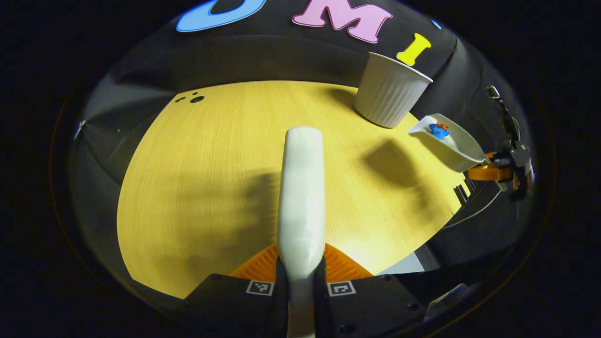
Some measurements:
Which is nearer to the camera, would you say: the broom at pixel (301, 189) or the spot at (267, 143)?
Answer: broom at pixel (301, 189)
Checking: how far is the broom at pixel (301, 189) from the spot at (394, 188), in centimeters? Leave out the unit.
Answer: 25.5
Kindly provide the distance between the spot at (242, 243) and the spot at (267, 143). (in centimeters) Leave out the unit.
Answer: 21.6
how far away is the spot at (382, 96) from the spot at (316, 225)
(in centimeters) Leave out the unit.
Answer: 41.0
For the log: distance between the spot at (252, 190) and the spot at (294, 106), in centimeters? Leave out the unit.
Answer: 30.9
